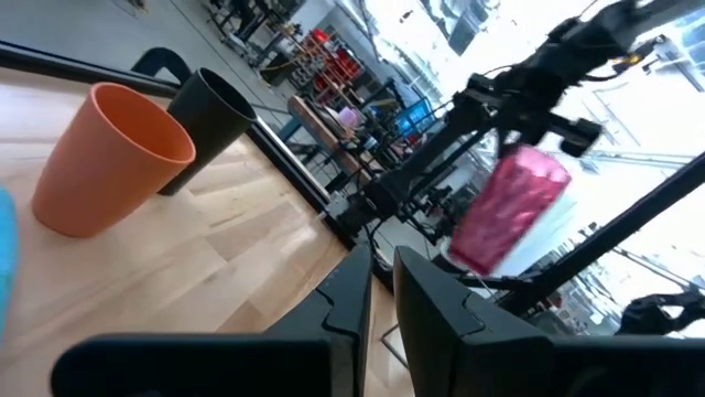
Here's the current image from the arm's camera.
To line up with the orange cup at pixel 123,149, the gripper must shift left.
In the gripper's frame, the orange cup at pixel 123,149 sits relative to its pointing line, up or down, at 0.010 m up.
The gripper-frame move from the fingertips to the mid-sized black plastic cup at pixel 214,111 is 0.148 m to the left, 0.019 m up and 0.258 m forward.
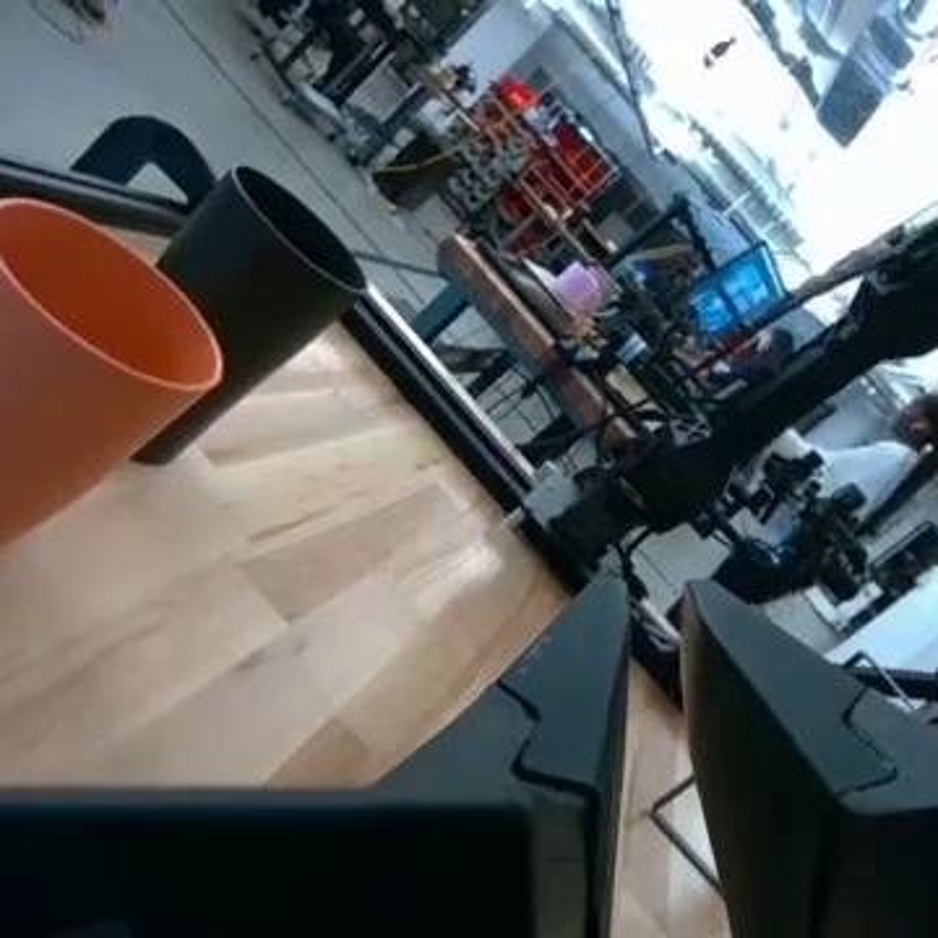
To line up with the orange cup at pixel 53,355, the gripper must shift left.
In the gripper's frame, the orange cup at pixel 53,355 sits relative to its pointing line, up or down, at 0.009 m up.
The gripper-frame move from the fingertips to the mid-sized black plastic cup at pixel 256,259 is 0.148 m to the left, 0.022 m up and 0.258 m forward.
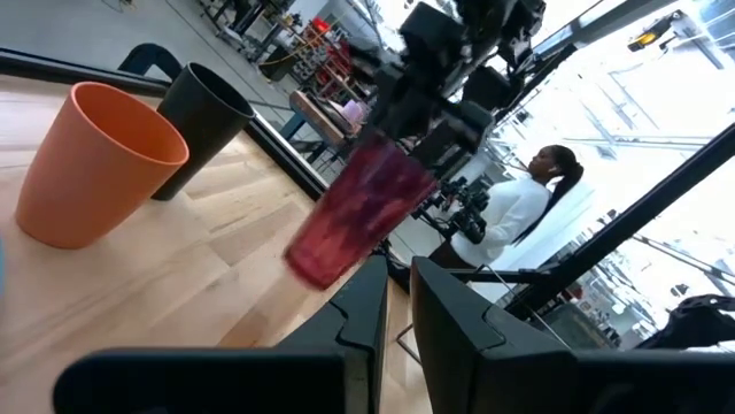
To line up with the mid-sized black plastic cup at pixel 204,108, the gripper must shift left.
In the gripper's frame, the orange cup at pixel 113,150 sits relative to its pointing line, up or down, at 0.014 m up.
